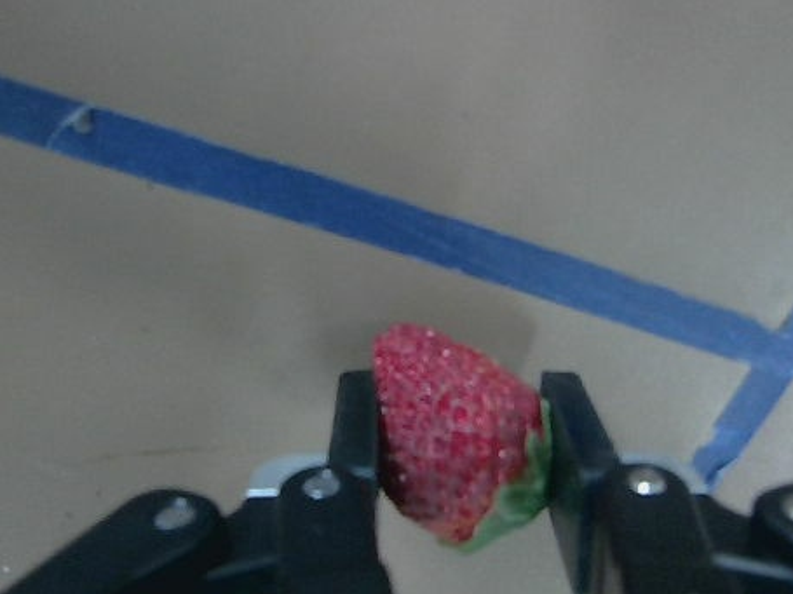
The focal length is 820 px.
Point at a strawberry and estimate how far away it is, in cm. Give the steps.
Pixel: (464, 425)
Opposite edges: (457, 343), (471, 550)
Size in the image = √((471 − 457)² + (550 − 343)²) = 207 px
Actual size ≈ 3.5 cm
Depth = focal length × actual size ÷ size in the image = 820 × 3.5 ÷ 207 = 13.9 cm
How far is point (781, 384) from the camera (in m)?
0.163
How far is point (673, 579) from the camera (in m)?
0.085
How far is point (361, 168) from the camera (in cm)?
13.7
